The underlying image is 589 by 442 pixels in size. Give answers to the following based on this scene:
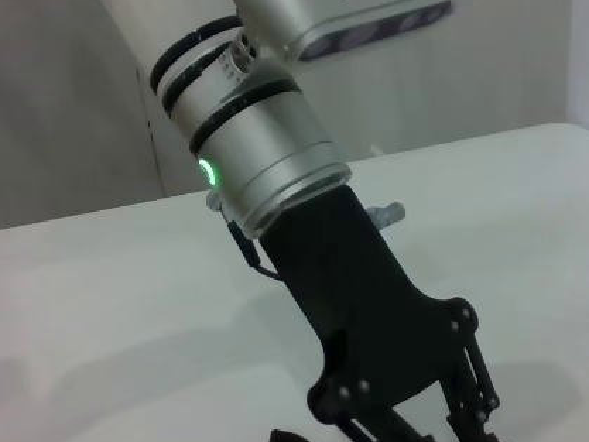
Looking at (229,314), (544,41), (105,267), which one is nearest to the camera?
(229,314)

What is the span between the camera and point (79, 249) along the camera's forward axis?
686mm

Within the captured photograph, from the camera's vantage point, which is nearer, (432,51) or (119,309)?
(119,309)

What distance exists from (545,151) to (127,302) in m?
0.399

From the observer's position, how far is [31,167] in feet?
5.536

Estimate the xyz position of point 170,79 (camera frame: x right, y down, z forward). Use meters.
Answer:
(-0.049, -0.056, 0.347)

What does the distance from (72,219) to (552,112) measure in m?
0.660

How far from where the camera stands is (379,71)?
4.951ft

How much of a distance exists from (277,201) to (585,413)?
0.214 meters

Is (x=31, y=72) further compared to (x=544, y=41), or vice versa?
(x=31, y=72)

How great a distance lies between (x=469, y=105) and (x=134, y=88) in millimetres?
678

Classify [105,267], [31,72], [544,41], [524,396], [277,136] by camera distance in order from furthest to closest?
[31,72], [544,41], [105,267], [524,396], [277,136]

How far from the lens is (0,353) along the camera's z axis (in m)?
0.555

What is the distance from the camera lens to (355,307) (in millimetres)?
333

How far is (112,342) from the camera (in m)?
0.554

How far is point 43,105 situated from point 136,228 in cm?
100.4

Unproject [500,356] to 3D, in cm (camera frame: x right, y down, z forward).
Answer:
(11.9, 7.9, 48.7)

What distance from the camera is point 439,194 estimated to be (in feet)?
2.315

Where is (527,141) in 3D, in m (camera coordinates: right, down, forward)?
(0.217, -0.074, 0.792)

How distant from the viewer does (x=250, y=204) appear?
34.2 centimetres

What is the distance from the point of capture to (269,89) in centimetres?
34.3

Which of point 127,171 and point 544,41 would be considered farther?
point 127,171
